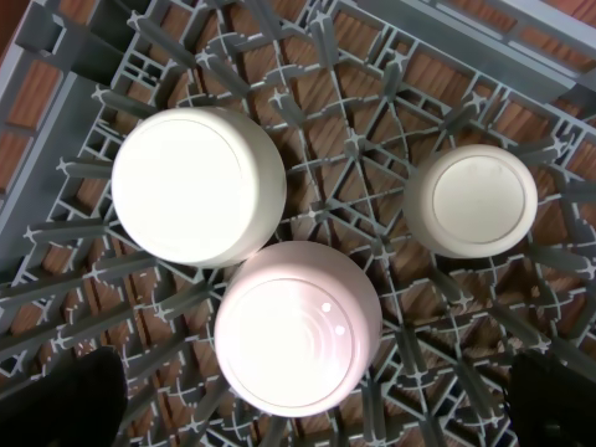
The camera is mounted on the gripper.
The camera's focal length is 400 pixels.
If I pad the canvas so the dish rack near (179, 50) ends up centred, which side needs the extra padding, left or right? Left
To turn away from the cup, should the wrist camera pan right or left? Right
